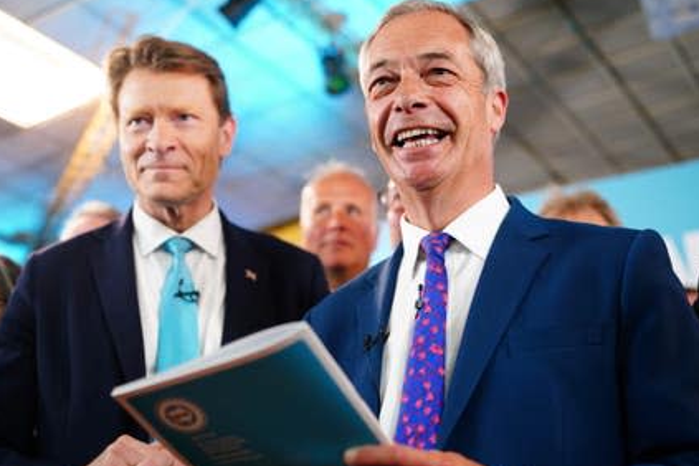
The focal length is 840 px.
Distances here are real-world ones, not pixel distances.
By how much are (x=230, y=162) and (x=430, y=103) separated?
6.91 metres

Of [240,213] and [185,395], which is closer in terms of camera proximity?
[185,395]

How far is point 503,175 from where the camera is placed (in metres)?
9.00

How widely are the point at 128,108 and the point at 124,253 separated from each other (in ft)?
1.40

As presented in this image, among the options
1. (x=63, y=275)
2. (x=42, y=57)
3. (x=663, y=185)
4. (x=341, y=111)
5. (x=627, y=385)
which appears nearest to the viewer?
(x=627, y=385)

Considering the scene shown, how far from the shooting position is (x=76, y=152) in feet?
26.4

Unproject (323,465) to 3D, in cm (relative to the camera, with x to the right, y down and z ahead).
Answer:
(-3, 29, 106)

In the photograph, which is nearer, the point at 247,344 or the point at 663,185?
the point at 247,344

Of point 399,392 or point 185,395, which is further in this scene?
point 399,392

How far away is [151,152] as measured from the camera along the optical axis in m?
2.23

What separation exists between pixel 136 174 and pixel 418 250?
33.5 inches

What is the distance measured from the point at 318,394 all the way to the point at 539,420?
0.59 meters

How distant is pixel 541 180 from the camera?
915cm

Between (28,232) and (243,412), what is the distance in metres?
9.67

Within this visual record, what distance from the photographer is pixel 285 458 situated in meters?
1.07

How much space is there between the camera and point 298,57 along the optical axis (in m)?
6.93

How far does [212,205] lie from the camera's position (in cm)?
240

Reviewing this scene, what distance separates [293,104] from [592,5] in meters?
2.64

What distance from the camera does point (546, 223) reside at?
1.74 m

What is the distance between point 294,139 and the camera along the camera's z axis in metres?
8.25

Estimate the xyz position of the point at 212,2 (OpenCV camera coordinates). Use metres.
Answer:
(-1.01, -1.70, 6.17)

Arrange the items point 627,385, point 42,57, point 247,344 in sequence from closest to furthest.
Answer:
point 247,344, point 627,385, point 42,57

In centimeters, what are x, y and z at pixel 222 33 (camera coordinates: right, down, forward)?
(-99, -155, 651)
